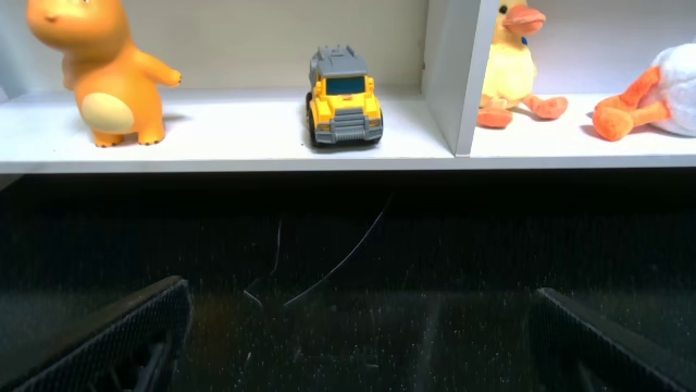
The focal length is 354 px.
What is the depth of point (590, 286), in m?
0.29
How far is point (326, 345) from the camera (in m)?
0.25
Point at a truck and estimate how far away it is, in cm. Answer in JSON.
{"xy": [345, 96], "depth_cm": 29.1}
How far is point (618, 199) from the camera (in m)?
0.39
